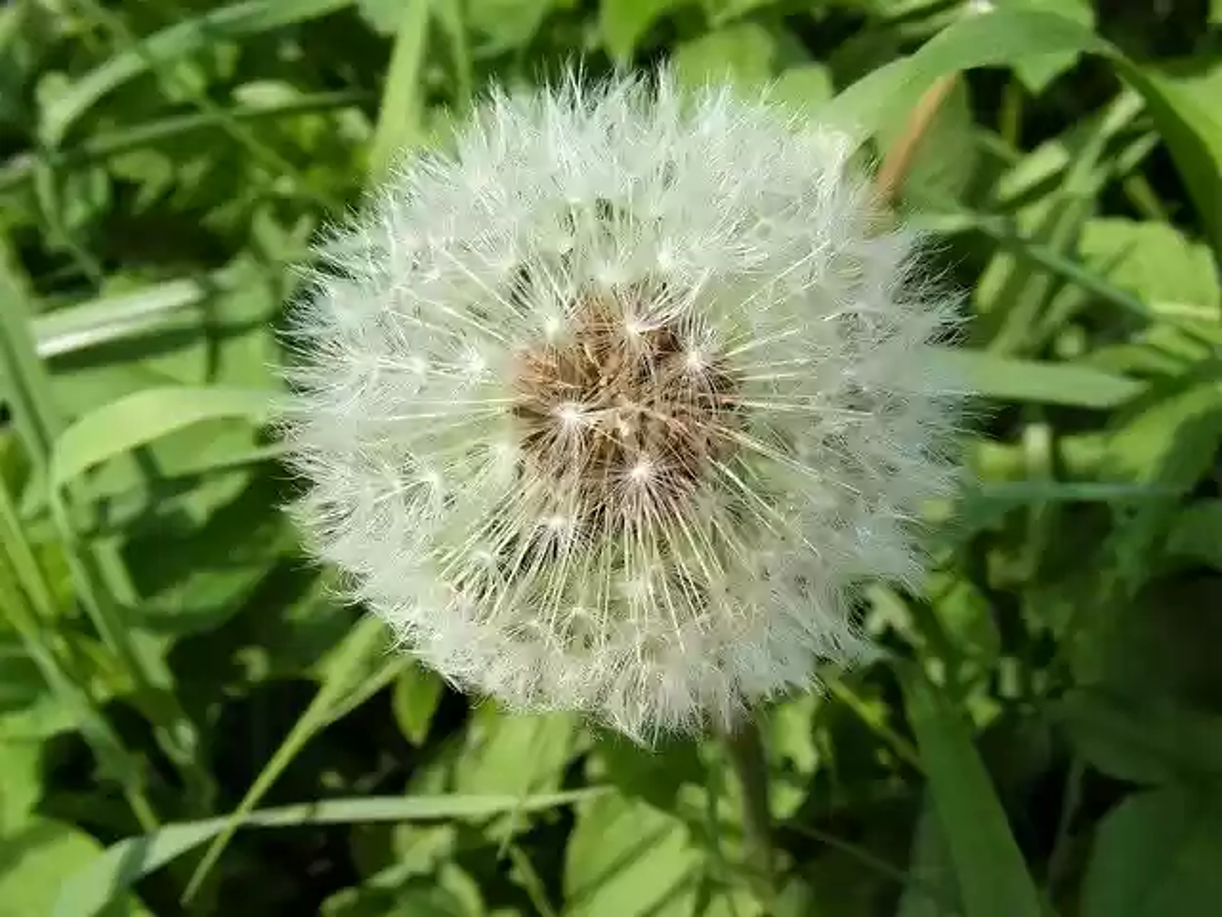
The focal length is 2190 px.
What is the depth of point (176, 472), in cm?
20.3
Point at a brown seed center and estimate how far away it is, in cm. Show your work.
Pixel: (623, 411)
Endpoints: (602, 293), (640, 518)
Apparent size = √((640 − 602)² + (518 − 293)²) = 228 px
Physical size ≈ 1.5 cm
Distance = focal length × physical size ÷ apparent size = 2190 × 1.5 ÷ 228 = 14.4 cm
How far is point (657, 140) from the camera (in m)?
0.157
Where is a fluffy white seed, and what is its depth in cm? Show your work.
Pixel: (625, 402)
Endpoints: (310, 482), (946, 321)
Apparent size = √((946 − 310)² + (482 − 321)²) = 656 px
Physical size ≈ 4.4 cm
Distance = focal length × physical size ÷ apparent size = 2190 × 4.4 ÷ 656 = 14.7 cm
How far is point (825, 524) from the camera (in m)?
0.146
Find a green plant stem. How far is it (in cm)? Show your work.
Pixel: (753, 803)
Endpoints: (743, 721), (768, 906)
Apparent size = √((768 − 743)² + (906 − 721)²) = 187 px
Physical size ≈ 1.5 cm
Distance = focal length × physical size ÷ apparent size = 2190 × 1.5 ÷ 187 = 17.6 cm
